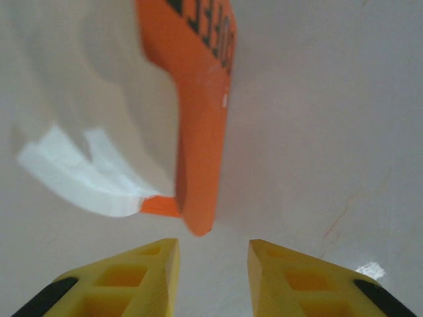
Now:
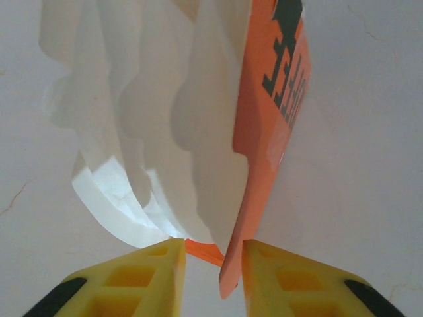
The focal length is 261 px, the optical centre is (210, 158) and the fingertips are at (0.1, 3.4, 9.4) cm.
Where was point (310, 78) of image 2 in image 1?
[234, 18]
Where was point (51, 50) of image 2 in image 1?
out of view
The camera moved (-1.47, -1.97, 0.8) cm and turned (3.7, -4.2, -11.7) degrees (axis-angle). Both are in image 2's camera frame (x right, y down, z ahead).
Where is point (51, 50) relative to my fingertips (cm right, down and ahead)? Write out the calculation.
Match in image 1: out of view, so can't triangulate
Estimated depth ≈ 20.8 cm
Right of the camera ≈ -12.8 cm
Down from the camera ≈ -8.7 cm
Offset = (right, down, depth) − fingertips = (-12.8, -8.7, 20.8) − (0.1, 3.4, 9.4) = (-12.9, -12.1, 11.4) cm
If I closed now, would that point be between the fingertips? no
